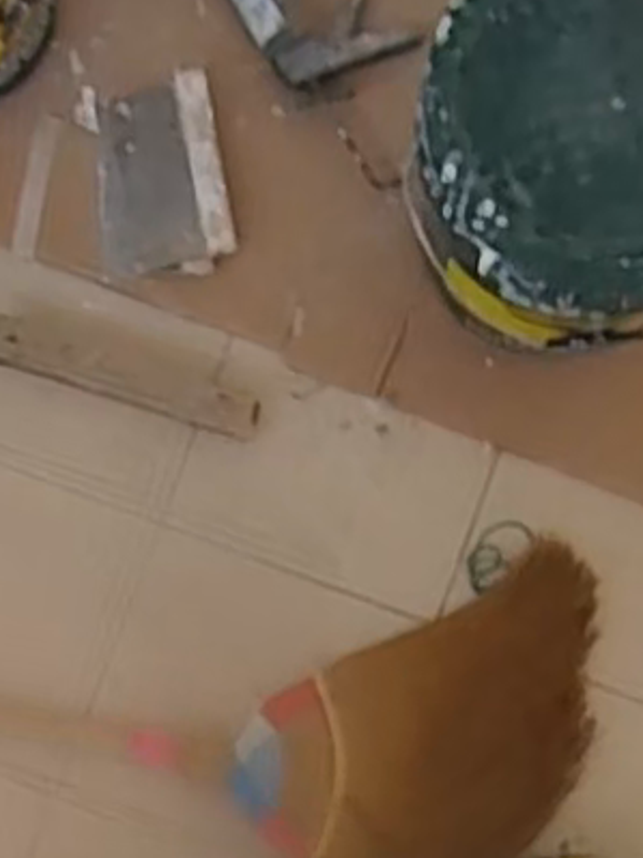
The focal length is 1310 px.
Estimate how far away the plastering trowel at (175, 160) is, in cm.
143.6
